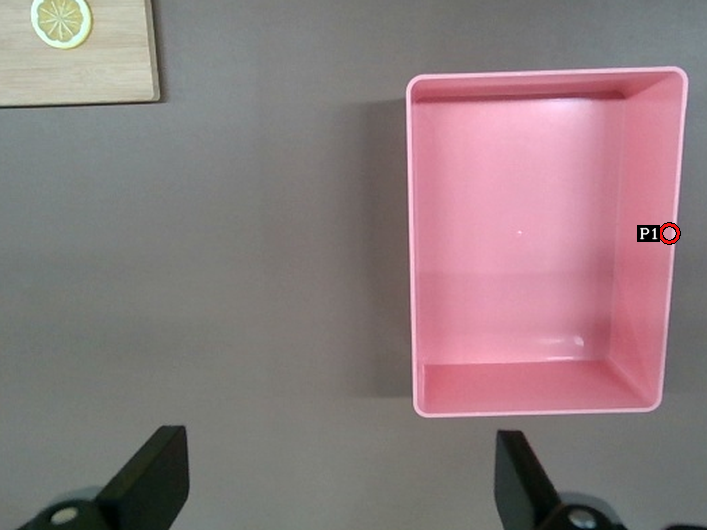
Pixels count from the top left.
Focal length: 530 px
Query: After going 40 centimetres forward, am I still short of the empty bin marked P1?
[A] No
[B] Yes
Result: A
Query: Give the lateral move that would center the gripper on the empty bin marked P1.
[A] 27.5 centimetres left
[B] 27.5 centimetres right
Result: B
